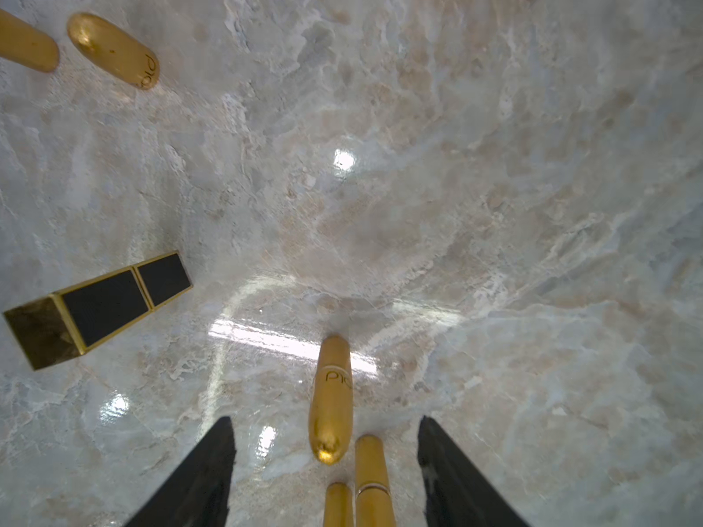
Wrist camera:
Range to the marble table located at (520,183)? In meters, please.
0.162 m

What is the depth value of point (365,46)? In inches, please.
5.8 in

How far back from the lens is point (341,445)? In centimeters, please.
11.1 cm

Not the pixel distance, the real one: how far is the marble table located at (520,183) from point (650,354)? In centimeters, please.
12.2 cm

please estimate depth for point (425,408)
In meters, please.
0.188 m

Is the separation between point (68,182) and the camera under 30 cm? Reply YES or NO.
YES

